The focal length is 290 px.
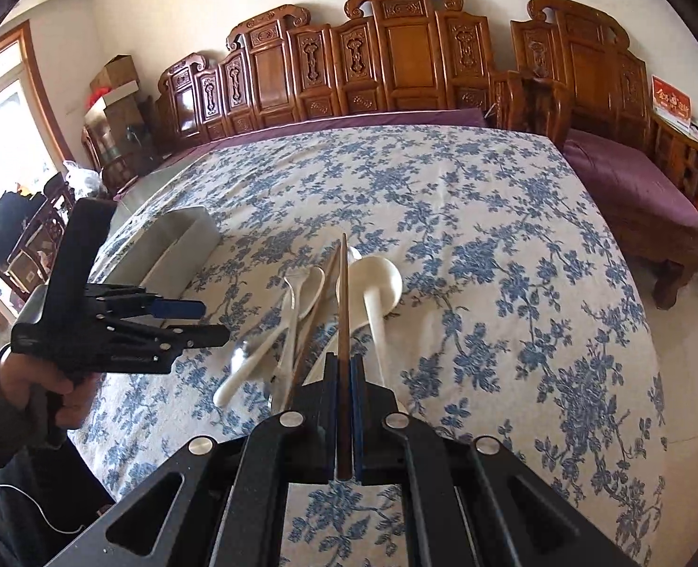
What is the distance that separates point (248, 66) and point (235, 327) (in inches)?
61.80

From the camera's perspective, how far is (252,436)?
0.224ft

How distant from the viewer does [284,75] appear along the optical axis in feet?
3.79

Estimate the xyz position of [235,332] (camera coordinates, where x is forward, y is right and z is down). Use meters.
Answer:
(0.265, -0.111, 0.047)

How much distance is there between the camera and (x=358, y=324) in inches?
9.41

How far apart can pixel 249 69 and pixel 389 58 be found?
754 millimetres

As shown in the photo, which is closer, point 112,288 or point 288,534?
point 288,534

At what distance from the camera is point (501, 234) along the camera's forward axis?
29.1 cm

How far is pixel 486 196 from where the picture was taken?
0.35 meters

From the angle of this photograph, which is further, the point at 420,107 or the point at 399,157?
the point at 420,107

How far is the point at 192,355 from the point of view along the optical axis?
25.5 cm

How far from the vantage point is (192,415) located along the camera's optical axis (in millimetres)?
208

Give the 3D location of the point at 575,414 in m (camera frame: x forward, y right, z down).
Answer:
(0.149, 0.169, 0.095)

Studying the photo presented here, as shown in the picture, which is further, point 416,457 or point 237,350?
point 237,350

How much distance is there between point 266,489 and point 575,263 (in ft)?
1.09

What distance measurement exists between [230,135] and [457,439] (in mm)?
1792

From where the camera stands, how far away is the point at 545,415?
15.7cm
